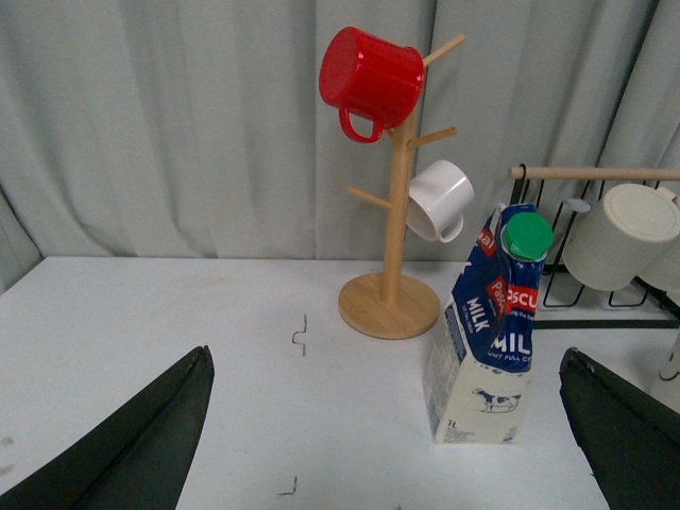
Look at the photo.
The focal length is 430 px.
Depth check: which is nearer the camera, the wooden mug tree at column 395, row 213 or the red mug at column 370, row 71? the red mug
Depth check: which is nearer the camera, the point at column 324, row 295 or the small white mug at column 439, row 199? the small white mug at column 439, row 199
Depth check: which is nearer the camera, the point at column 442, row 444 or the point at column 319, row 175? the point at column 442, row 444
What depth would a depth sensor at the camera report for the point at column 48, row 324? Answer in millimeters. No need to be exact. roughly 496 mm
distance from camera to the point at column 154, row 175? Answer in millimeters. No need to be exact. roughly 524 mm
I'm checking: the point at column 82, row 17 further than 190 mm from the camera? yes
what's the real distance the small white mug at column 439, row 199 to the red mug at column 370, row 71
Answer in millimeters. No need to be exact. roughly 166 mm
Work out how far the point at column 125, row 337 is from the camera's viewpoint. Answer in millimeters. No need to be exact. roughly 481 mm
